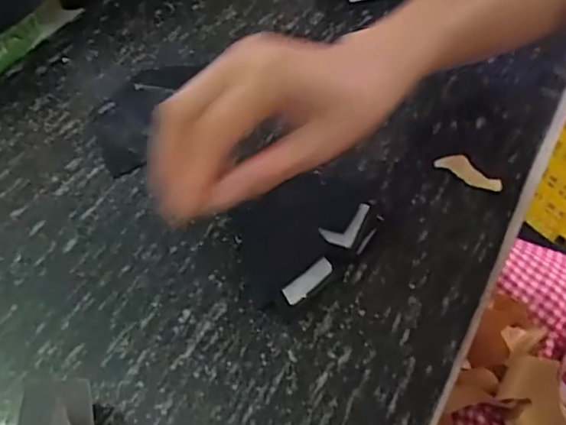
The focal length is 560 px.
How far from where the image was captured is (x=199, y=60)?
458 millimetres

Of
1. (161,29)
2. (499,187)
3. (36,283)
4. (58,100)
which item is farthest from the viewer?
(161,29)

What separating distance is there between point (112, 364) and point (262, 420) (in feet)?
0.29

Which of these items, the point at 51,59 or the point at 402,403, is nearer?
the point at 402,403

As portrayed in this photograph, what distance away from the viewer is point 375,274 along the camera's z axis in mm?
355

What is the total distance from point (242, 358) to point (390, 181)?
0.16 metres

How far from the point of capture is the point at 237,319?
334 millimetres

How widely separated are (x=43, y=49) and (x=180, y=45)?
11.1cm

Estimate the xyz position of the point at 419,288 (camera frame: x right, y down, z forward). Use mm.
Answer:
(85, 47, 350)

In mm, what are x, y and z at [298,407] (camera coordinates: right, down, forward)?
(9, 106, 306)

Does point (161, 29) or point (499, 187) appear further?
point (161, 29)

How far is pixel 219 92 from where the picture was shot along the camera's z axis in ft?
0.83

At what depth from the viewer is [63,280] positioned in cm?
34.4

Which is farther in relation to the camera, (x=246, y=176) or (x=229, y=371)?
(x=229, y=371)

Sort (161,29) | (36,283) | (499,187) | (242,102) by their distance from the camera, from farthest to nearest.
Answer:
(161,29) > (499,187) > (36,283) > (242,102)

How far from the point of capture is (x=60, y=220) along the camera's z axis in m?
0.37

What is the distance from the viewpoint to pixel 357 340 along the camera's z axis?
0.33 m

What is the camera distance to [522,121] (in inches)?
17.21

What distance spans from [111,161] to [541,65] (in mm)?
362

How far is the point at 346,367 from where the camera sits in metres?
0.32

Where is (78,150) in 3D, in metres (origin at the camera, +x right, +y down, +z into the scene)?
(-0.146, -0.045, 0.403)

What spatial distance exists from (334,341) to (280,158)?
12.1 cm

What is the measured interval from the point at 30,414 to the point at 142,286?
0.302 feet
